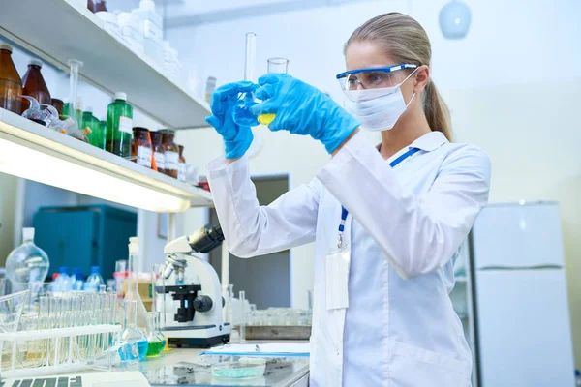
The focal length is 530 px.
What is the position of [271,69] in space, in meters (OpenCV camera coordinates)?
(-0.05, -0.31, 1.34)

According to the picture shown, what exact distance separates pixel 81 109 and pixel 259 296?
15.4 ft

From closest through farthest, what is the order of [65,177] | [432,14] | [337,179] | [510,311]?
1. [337,179]
2. [65,177]
3. [510,311]
4. [432,14]

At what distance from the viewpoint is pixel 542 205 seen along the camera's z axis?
13.1ft

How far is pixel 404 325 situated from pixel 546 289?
327 cm

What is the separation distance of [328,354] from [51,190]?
218 inches

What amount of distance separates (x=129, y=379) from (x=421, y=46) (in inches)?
40.1

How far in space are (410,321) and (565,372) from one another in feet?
11.0

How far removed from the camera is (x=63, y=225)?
17.7 feet

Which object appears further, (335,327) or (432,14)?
(432,14)

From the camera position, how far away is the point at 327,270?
1.21 metres

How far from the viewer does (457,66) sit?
479cm

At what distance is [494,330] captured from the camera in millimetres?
3979

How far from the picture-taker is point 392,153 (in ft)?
4.48

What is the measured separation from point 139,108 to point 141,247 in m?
2.40

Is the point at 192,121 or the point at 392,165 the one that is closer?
the point at 392,165

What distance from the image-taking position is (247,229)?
135 centimetres

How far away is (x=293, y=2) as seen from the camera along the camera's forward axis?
507 centimetres

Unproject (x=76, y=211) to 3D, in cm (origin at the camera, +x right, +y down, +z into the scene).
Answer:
(-216, 18, 538)

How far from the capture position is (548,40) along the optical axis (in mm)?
4598

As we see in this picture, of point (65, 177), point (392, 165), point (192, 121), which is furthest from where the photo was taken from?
point (192, 121)

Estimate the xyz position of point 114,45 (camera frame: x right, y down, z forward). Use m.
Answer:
(-0.59, -0.50, 1.79)

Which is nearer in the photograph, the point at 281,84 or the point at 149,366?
the point at 281,84
